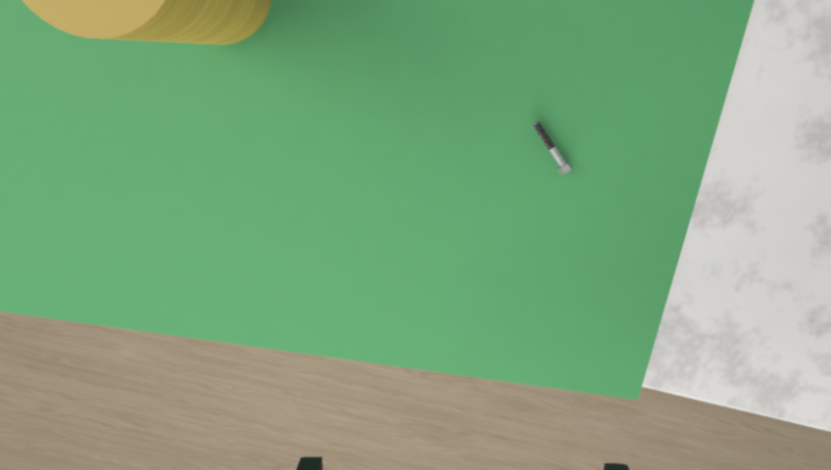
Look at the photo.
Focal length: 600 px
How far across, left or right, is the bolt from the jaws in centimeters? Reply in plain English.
It comes to 3.5 cm to the right.

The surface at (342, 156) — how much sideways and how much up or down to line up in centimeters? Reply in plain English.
4.2 cm to the left and 7.2 cm up should do it.

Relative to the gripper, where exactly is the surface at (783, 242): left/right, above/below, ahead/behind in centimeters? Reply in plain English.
About 12.6 cm to the right, 3.9 cm up and 8.4 cm forward.

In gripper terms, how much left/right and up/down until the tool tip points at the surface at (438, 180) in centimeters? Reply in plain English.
Shift it 0.6 cm to the left and 6.3 cm up.

